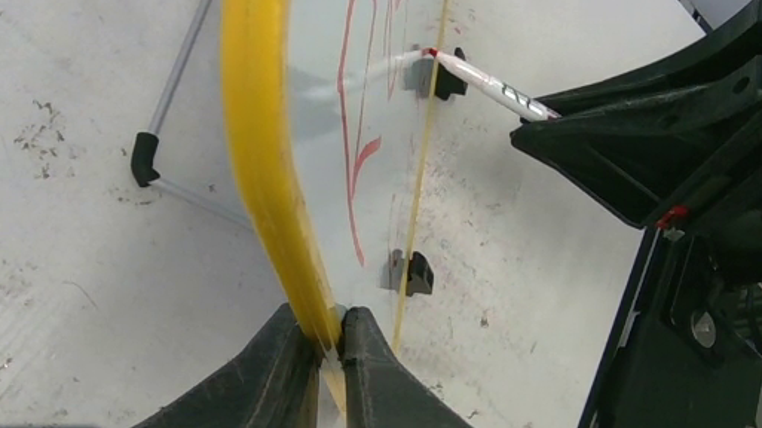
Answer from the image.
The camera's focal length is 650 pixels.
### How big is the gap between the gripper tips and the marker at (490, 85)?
0.226 metres

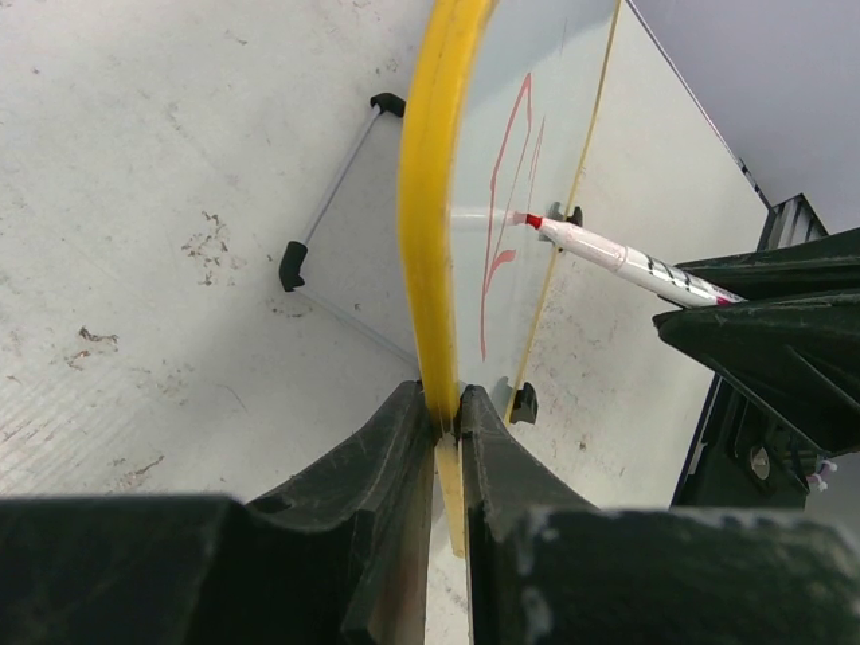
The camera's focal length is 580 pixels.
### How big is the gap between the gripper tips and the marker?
0.087 metres

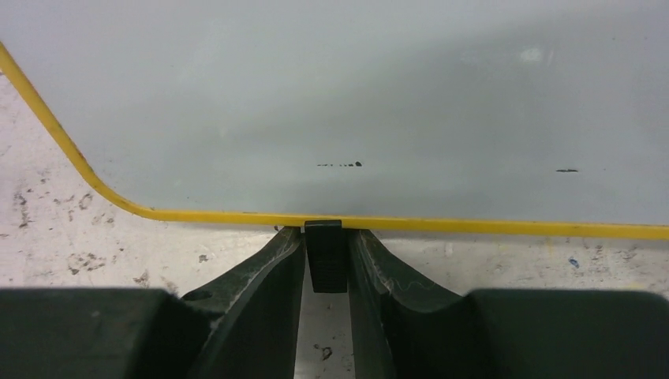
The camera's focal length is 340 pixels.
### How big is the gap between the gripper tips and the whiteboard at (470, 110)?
0.080 metres

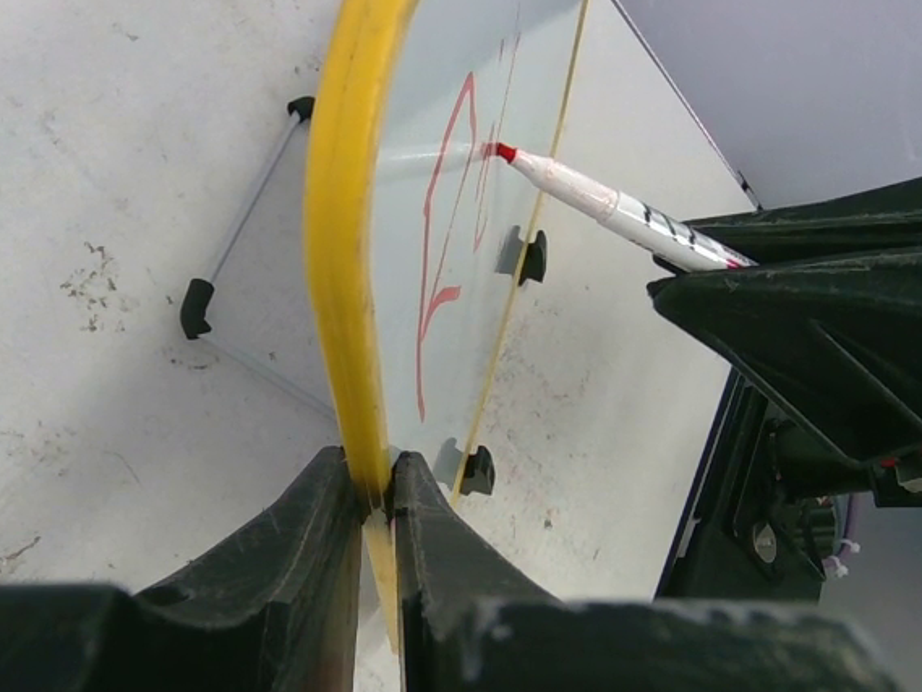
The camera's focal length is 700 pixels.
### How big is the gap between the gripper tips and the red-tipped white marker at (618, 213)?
0.089 metres

